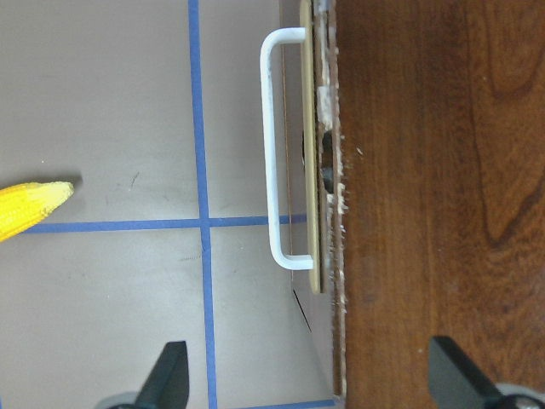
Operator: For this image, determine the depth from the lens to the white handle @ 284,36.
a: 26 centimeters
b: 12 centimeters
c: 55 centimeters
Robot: a
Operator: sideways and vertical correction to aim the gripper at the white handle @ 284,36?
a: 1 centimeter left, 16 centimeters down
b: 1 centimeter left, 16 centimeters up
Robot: b
